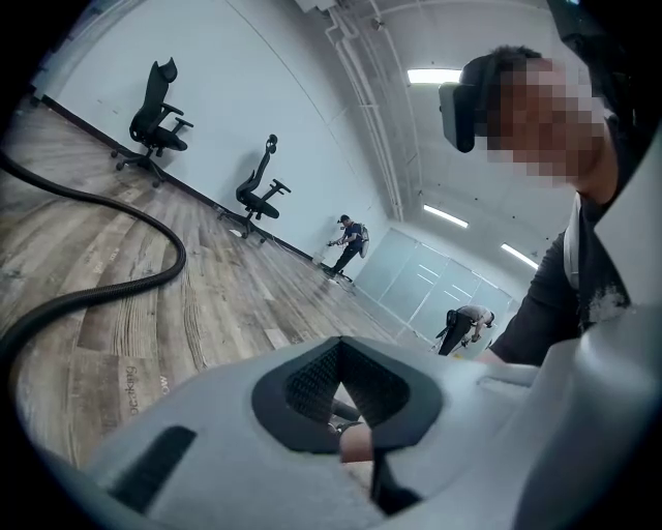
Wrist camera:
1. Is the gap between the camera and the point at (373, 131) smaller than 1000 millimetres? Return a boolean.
False
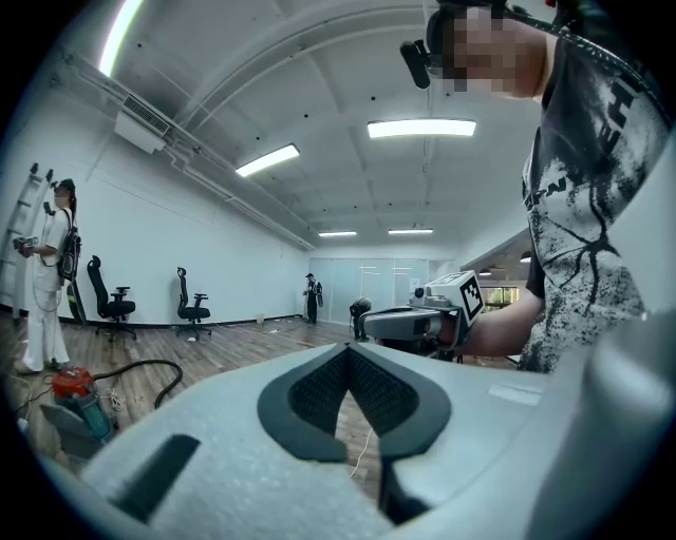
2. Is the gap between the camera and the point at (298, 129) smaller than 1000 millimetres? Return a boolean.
False
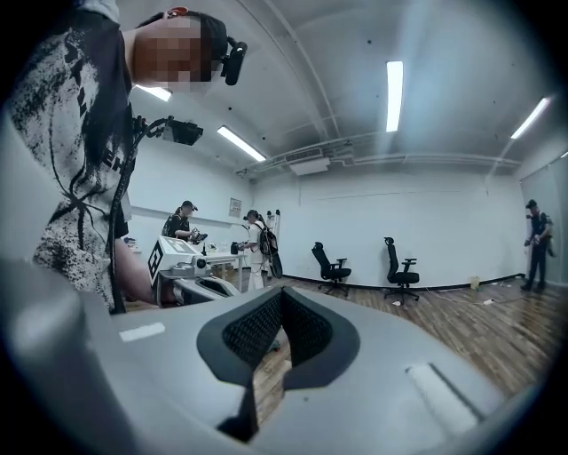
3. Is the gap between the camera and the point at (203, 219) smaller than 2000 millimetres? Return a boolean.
False
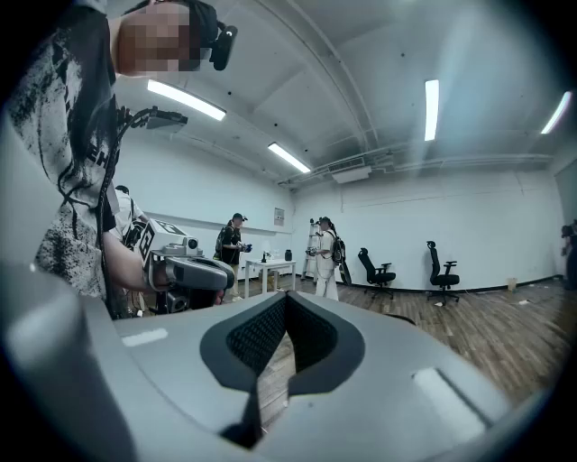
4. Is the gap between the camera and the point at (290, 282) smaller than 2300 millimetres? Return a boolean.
False
